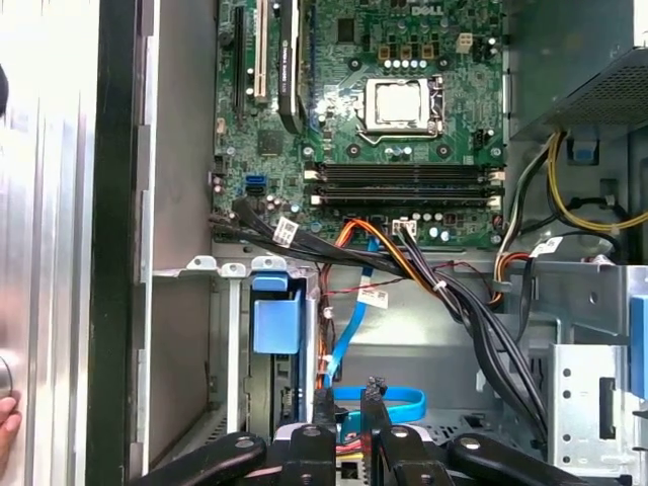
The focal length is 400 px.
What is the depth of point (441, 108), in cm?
33.3
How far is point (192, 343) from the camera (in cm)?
30.9
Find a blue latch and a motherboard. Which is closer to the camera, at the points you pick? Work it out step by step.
Blue latch: pixel (638, 303), depth ~ 18.0 cm
Motherboard: pixel (358, 106), depth ~ 33.8 cm
Comparison: 18.0 < 33.8
Closer: blue latch
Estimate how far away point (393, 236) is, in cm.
31.3
